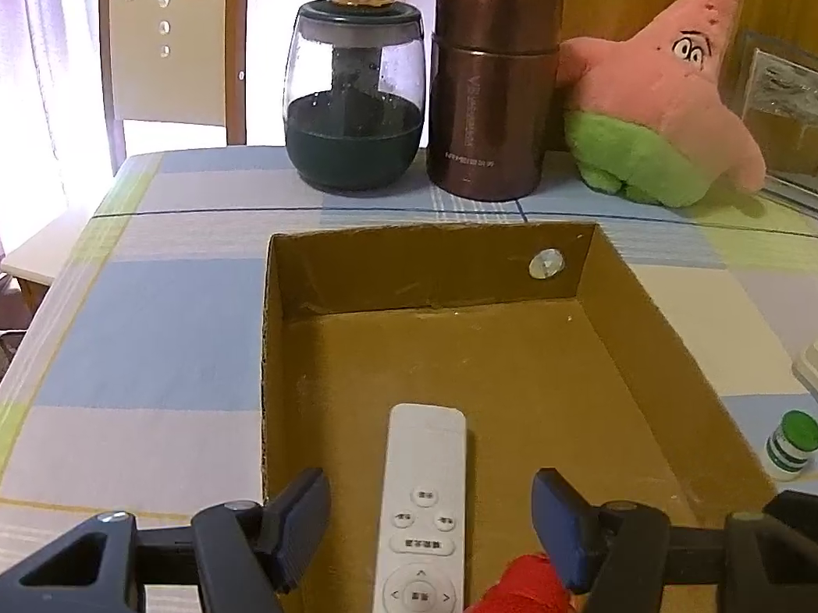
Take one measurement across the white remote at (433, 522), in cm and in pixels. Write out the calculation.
Physical size ≈ 3.9 cm
Opposite edges: (380, 518), (465, 525)
Size in the image = √((465 - 380)² + (525 - 518)²) = 85 px
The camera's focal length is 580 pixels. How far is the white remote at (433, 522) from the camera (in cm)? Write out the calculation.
Depth = focal length × physical size / size in the image = 580 × 3.9 / 85 = 26.6 cm
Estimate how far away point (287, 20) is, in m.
1.184
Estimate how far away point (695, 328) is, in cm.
40.0
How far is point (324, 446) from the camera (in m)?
0.304
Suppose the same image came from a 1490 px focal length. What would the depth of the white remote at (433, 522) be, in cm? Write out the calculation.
Depth = focal length × physical size / size in the image = 1490 × 3.9 / 85 = 68.4 cm
